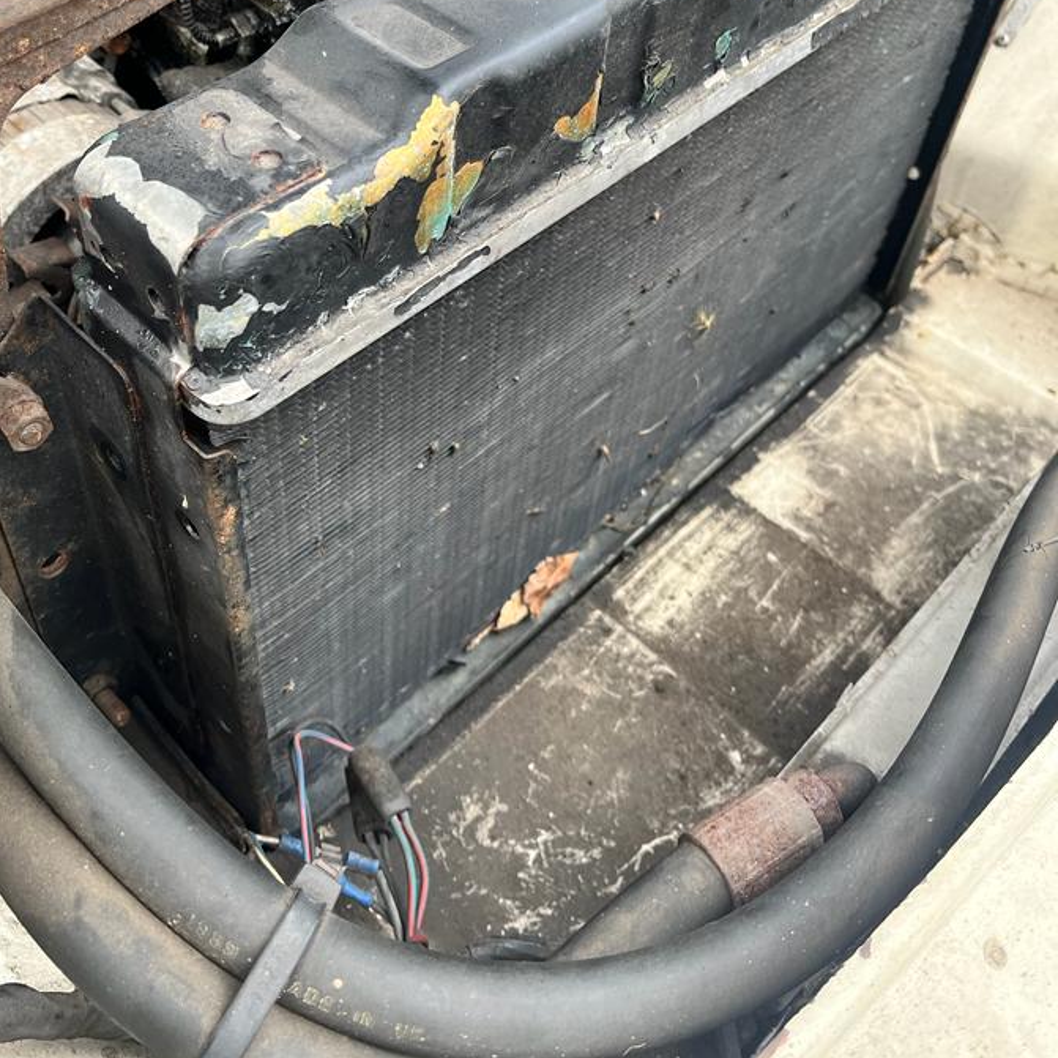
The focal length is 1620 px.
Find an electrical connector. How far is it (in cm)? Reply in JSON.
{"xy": [374, 790], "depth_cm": 60.3}
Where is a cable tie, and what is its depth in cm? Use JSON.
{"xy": [265, 979], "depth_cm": 47.0}
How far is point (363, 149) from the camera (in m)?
0.47
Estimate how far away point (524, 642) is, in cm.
71.9
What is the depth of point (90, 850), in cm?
47.1
